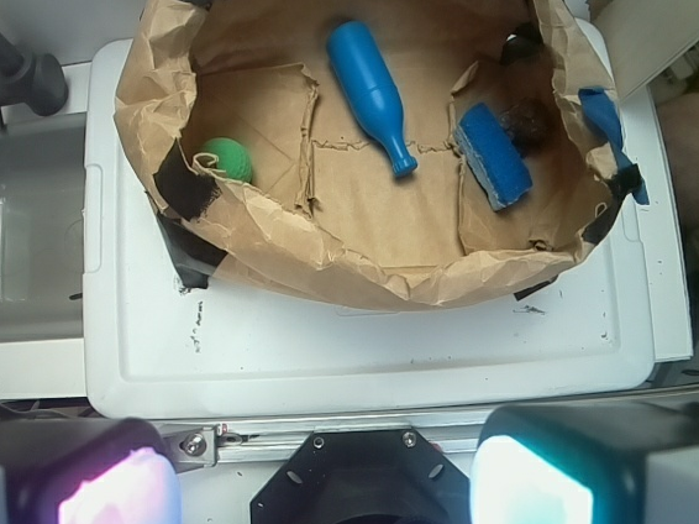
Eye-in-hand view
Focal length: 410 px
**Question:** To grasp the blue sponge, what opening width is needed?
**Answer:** ~1.2 inches

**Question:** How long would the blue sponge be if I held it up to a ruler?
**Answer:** ~2.7 inches

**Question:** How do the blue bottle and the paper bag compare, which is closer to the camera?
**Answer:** the paper bag

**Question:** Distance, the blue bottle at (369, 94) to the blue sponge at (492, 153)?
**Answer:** ~3.6 inches

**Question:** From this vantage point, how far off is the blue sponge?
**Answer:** ~10.4 inches

